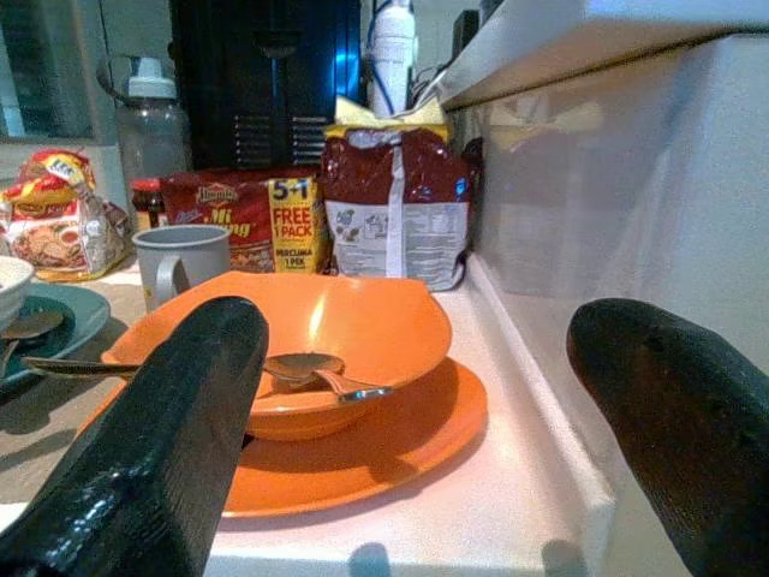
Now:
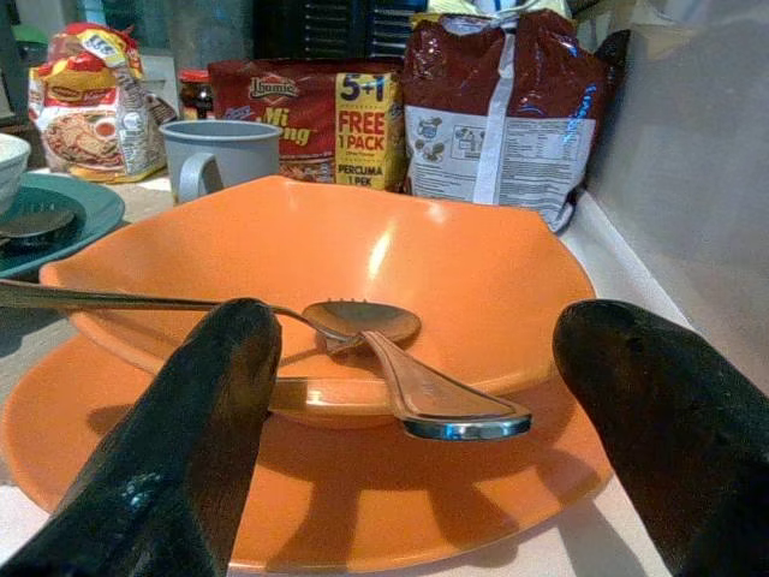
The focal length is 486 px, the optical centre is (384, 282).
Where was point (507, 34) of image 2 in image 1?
[395, 147]
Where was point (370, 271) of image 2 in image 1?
[311, 332]
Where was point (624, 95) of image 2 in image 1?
[485, 183]
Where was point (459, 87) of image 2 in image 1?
[365, 185]
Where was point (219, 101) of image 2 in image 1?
[171, 207]
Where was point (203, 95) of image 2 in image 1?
[154, 201]
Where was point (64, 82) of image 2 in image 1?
[29, 200]
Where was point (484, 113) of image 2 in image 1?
[386, 203]
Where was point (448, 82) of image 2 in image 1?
[356, 182]
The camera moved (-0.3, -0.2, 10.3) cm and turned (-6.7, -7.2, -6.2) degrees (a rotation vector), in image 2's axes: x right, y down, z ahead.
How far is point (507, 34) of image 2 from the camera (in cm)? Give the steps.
Same point in image 1: (395, 147)
Lens distortion: small
With the camera's turn undone = (395, 147) rotated by (6.7, 7.2, 6.2) degrees = (477, 87)
Parallax in y = 87 − 34 = 53 px
Pixels from centre = 87 − 282 = -195 px
Depth = (focal length × move down − pixels from centre × move ahead) ÷ parallax = (486 × (-0.2) − (-195) × 10.3) ÷ 53 = (-97.2 − (-2008.5)) ÷ 53 = 1911.3 ÷ 53 = 36.1 cm
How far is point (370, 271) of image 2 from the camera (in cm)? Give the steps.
Same point in image 1: (311, 332)
Lens distortion: small
With the camera's turn undone = (311, 332) rotated by (6.7, 7.2, 6.2) degrees = (371, 270)
Parallax in x = 371 − 370 = 1 px, too small to triangulate
Depth by eye ≈ 25.6 cm
